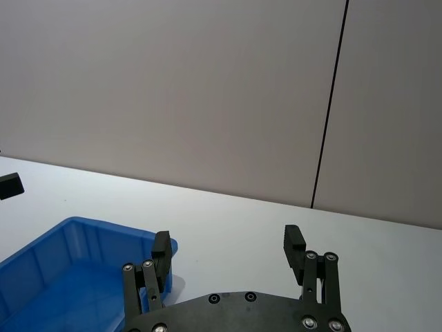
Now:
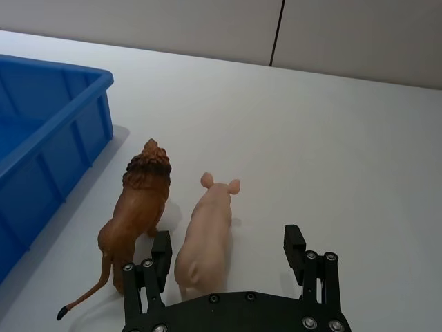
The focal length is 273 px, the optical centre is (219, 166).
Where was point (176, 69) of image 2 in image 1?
[227, 212]
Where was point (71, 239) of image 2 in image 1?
out of view
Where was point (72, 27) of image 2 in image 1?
[149, 172]
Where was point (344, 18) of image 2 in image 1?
[376, 172]
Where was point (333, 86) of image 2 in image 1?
[373, 232]
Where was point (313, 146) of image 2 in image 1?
[351, 309]
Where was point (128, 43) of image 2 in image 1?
[190, 184]
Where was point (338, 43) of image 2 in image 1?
[374, 191]
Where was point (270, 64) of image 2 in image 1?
[311, 206]
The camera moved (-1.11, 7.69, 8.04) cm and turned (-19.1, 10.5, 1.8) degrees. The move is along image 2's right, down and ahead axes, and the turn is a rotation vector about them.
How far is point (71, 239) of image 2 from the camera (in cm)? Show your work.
Same point in image 1: out of view, so can't triangulate
Depth by eye ~ 21.1 cm
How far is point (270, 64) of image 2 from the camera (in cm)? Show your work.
Same point in image 1: (311, 206)
Lens distortion: small
Corrected for the turn = (311, 206) rotated by (19.1, -10.5, -1.8) degrees = (258, 112)
Disparity in y = 112 - 64 = 48 px
Pixels from centre = 112 - 166 = -54 px
Depth = (focal length * move down - pixels from centre * move ahead) / disparity = (273 * 7.69 - (-54) * 8.04) / 48 = (2099.37 - (-434.16)) / 48 = 2533.53 / 48 = 52.8 cm
